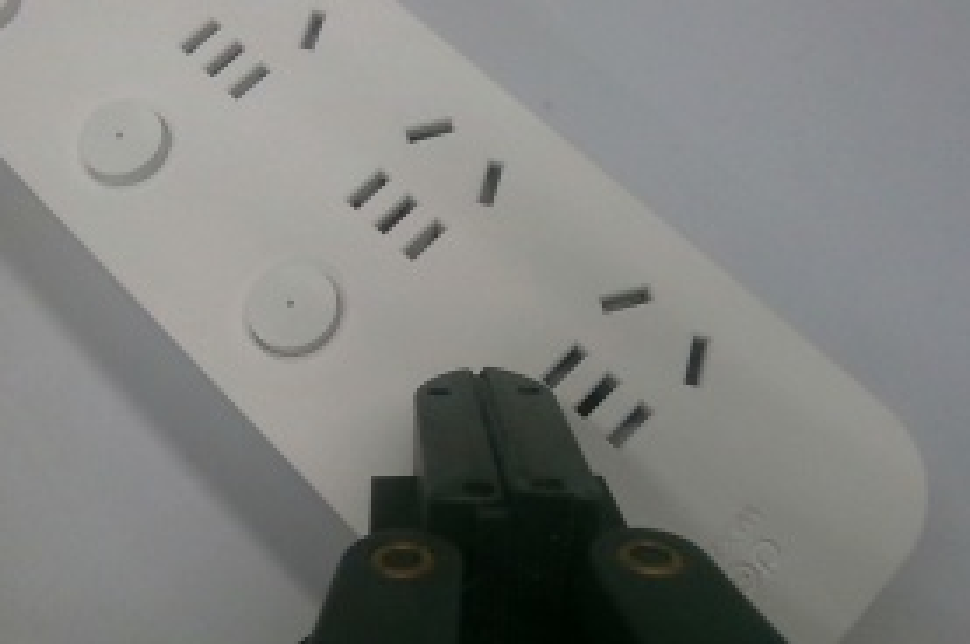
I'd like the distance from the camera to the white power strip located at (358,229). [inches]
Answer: Roughly 4.7 inches.
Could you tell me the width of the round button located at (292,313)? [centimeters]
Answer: About 1.4 centimeters across.
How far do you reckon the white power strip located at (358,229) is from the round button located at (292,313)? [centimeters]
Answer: About 1.7 centimeters, straight-line.
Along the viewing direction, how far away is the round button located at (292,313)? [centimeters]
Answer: It's roughly 11.6 centimeters from the lens.
